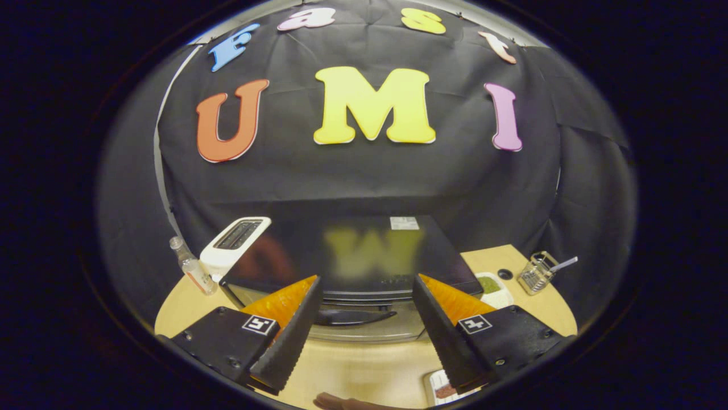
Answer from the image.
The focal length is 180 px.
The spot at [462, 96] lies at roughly 424 mm from the camera.
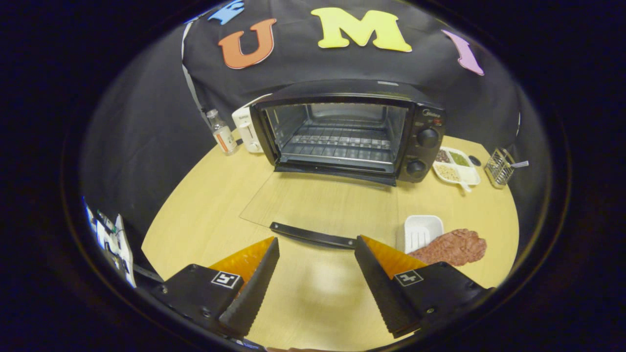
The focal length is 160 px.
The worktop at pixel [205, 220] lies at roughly 293 mm from the camera.
